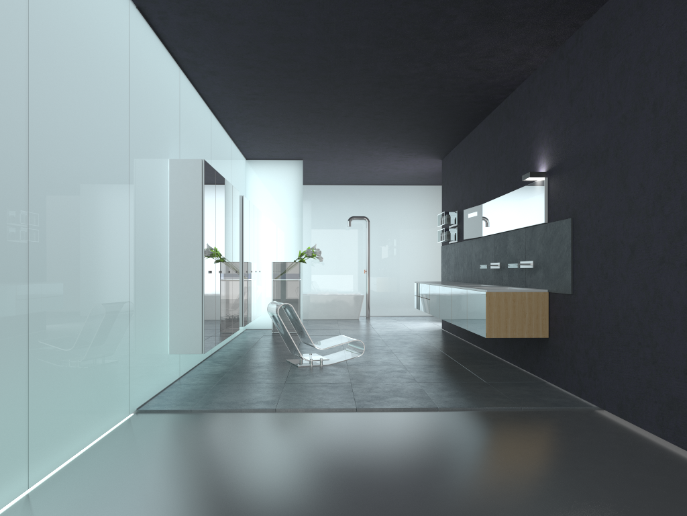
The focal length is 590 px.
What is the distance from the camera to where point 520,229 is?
25.8 ft

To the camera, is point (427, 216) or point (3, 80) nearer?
point (3, 80)

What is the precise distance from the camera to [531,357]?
7515mm

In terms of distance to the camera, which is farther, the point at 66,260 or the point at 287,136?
the point at 287,136

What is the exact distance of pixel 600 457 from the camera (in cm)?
423

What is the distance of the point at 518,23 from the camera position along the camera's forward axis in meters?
5.97

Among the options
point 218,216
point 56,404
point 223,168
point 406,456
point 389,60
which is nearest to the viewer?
point 56,404

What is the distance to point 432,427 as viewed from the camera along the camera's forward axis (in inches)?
198

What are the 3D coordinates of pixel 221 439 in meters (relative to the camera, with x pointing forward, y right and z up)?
(4.66, -0.95, -1.32)

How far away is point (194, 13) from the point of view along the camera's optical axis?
5737 mm

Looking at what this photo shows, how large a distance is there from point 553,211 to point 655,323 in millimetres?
2384

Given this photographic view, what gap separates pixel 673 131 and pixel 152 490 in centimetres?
441

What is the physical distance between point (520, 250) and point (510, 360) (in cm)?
160

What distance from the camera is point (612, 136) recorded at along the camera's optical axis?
539 centimetres

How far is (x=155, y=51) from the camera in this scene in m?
6.22

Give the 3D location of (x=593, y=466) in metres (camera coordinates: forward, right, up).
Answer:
(4.03, 1.69, -1.32)

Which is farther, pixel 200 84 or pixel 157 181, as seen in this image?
pixel 200 84

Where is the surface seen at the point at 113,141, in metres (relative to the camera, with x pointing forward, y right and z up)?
(4.98, -1.93, 1.08)

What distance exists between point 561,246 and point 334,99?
3.96 meters

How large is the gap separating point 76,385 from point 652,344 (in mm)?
4402

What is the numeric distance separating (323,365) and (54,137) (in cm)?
504

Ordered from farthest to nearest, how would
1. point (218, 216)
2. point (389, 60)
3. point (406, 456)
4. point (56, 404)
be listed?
point (218, 216), point (389, 60), point (406, 456), point (56, 404)

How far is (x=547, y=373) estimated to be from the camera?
6.97 metres
